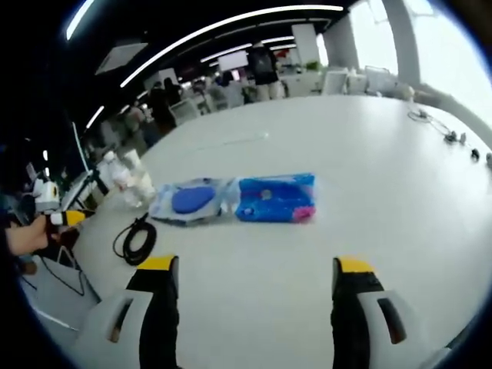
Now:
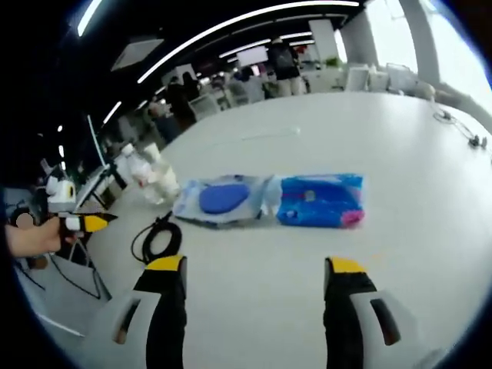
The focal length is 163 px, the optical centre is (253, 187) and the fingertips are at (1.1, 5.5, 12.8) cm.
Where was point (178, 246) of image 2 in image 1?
[153, 243]
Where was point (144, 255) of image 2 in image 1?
[124, 252]
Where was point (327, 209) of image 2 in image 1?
[282, 206]
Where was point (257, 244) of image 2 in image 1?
[218, 239]
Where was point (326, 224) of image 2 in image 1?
[279, 219]
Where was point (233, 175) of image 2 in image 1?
[202, 178]
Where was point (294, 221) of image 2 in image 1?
[250, 217]
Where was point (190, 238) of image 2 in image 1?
[163, 236]
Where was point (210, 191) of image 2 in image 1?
[181, 194]
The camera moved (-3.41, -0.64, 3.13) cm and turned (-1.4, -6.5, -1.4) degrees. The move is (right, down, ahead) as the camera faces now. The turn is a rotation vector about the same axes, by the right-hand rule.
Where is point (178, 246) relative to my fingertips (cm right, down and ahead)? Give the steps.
Match in image 1: (153, 243)
Lens distortion: too large to triangulate
Depth ≈ 25.1 cm
Right of the camera ≈ -13.3 cm
Down from the camera ≈ 10.3 cm
From the fingertips = (right, down, depth) − fingertips = (-13.3, 10.3, 25.1) − (1.1, 5.5, 12.8) = (-14.4, 4.8, 12.3) cm
Between the fingers? no
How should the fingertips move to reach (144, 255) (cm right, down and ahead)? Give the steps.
Match in image 1: (124, 252)
Lens distortion: too large to triangulate
Depth ≈ 24.6 cm
Right of the camera ≈ -21.5 cm
Down from the camera ≈ 13.4 cm
From the fingertips = (right, down, depth) − fingertips = (-21.5, 13.4, 24.6) − (1.1, 5.5, 12.8) = (-22.6, 7.9, 11.8) cm
Between the fingers? no
